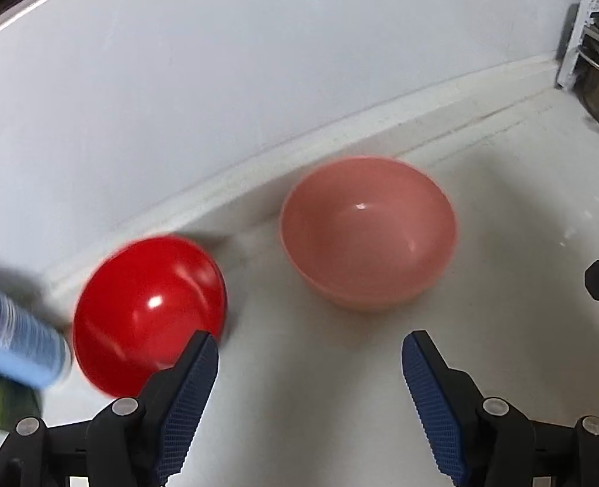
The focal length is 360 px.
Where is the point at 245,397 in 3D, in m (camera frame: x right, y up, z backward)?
(-0.038, -0.107, -0.232)

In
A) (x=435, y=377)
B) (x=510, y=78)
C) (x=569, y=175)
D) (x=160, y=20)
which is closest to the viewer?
(x=435, y=377)

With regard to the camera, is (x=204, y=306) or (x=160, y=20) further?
(x=204, y=306)

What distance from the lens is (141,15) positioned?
0.514 feet

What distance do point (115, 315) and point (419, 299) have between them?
0.752 ft

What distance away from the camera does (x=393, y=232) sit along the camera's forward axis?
276mm

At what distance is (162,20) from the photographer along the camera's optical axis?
0.542ft

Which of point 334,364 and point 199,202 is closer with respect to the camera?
point 334,364

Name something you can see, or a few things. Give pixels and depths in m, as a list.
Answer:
- red bowl (150, 310): 0.254 m
- pale backsplash (226, 52): 0.201 m
- pink bowl (369, 233): 0.278 m

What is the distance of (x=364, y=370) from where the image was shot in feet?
0.765

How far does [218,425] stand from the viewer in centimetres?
22.2

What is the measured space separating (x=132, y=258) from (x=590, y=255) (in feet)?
1.284

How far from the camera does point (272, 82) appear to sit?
0.236m

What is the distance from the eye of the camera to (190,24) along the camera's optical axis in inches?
6.91

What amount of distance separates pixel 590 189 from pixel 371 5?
299 millimetres

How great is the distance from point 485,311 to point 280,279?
163 millimetres

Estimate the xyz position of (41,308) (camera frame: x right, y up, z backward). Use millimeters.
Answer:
(-225, -56, -248)

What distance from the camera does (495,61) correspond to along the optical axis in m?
0.326
